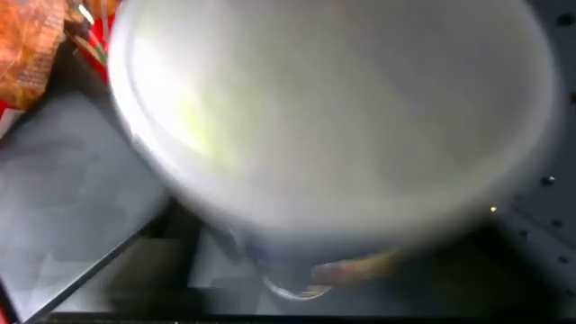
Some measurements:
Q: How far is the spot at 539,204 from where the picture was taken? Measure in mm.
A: That's 186 mm.
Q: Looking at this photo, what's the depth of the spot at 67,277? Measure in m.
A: 0.221 m from the camera.
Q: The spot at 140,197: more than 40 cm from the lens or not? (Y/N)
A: N
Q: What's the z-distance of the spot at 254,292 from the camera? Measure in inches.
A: 8.4 in.
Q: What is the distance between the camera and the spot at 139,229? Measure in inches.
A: The spot at 139,229 sits about 9.4 in away.
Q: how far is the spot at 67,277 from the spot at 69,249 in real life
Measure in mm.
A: My estimate is 21 mm.
